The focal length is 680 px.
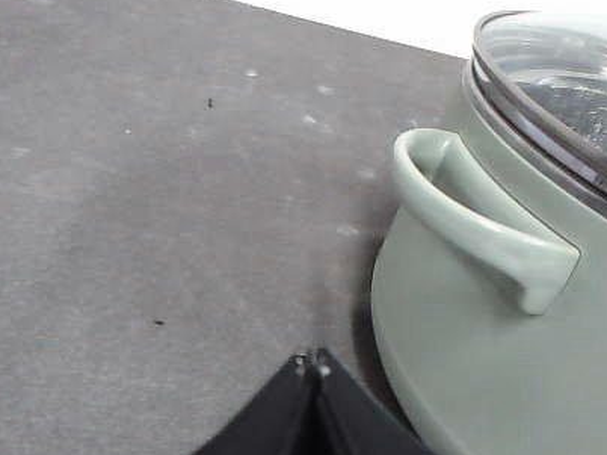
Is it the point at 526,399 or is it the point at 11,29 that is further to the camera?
the point at 11,29

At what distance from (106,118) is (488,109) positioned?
11.37 inches

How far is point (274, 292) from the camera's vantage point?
343mm

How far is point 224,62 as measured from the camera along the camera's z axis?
582 mm

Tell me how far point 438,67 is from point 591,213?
55.8 centimetres

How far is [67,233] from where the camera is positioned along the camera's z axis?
0.342 metres

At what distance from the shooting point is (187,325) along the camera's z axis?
309 millimetres

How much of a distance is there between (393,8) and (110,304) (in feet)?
1.834

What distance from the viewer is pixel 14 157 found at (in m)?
0.385

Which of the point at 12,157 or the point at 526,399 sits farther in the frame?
the point at 12,157

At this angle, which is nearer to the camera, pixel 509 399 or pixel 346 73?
pixel 509 399

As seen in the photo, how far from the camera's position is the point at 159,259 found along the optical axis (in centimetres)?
34.3

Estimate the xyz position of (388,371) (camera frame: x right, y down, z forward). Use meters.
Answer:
(0.035, 0.059, 0.278)

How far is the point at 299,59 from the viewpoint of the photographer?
2.088 ft

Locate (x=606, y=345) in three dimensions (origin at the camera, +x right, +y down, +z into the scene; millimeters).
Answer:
(85, 33, 192)

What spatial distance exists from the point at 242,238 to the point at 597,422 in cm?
21.9

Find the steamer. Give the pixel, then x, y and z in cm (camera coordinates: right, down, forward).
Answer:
[573,352], at (7.8, 3.7, 19.9)

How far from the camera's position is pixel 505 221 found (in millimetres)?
211
